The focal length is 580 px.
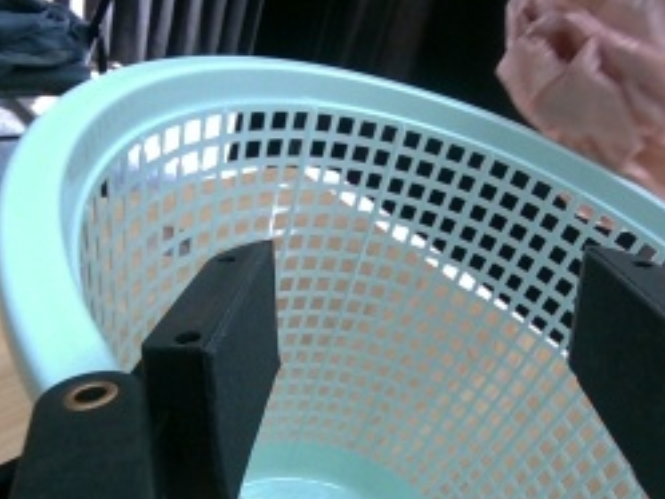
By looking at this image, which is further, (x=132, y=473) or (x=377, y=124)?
(x=377, y=124)

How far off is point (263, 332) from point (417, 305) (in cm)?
20.0

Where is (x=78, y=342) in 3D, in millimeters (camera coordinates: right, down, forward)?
(-37, 14, 87)

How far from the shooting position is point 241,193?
0.255 m

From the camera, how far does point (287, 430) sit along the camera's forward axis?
0.978ft

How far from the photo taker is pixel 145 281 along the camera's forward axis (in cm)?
21.2

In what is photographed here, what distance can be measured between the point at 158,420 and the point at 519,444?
0.234 metres

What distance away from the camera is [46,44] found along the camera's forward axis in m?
1.207

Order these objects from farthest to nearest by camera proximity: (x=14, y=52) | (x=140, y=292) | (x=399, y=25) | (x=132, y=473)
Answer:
(x=399, y=25), (x=14, y=52), (x=140, y=292), (x=132, y=473)

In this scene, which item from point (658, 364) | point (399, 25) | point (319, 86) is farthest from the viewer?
point (399, 25)

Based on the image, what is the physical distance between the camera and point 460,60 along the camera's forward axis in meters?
1.434

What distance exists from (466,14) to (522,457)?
1.328 meters

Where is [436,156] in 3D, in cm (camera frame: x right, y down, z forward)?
(5.0, -4.5, 27.8)

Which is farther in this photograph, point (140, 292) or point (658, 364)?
point (140, 292)

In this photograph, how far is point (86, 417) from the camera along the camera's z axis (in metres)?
0.064

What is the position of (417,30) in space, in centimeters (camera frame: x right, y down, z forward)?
(22.2, -56.1, 149.5)

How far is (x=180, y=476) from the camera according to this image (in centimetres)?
7.4

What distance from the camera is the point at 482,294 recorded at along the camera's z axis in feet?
0.926

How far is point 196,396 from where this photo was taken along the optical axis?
0.234ft

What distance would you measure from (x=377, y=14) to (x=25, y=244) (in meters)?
1.581

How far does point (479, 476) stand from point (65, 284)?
0.239 meters

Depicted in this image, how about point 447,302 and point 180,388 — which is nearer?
point 180,388

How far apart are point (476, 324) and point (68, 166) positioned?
20.3 centimetres
